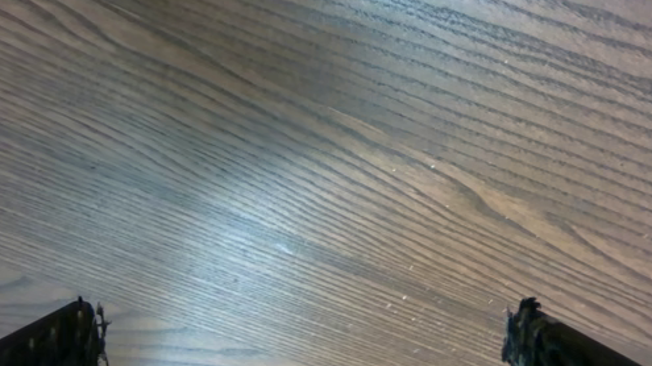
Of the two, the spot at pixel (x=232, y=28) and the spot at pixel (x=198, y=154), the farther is the spot at pixel (x=198, y=154).
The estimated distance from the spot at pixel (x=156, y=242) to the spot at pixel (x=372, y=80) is 14.2 cm.
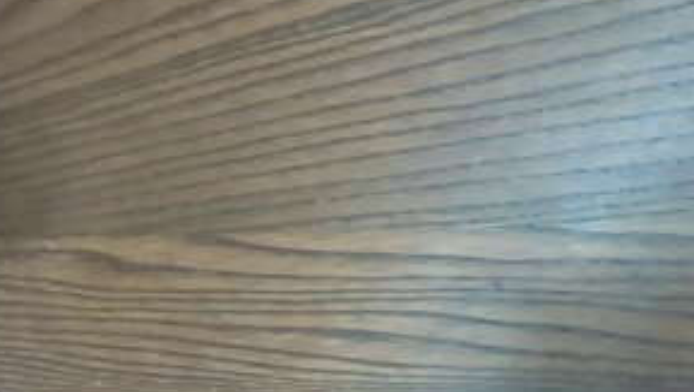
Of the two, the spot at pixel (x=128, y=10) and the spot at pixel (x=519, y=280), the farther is the spot at pixel (x=128, y=10).
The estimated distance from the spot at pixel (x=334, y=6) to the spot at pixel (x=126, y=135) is 11.2 cm.
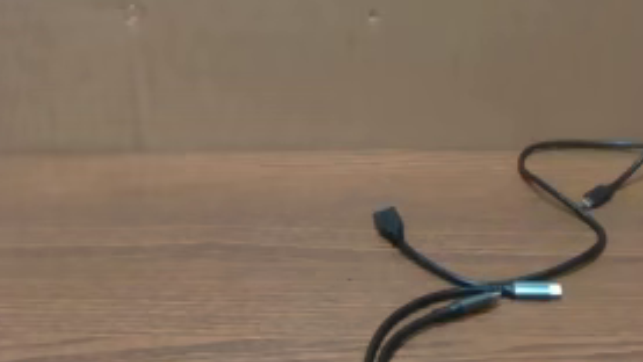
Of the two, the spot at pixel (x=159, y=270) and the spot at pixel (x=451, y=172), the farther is the spot at pixel (x=451, y=172).
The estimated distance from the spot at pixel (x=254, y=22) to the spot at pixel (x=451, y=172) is 19.4 cm.
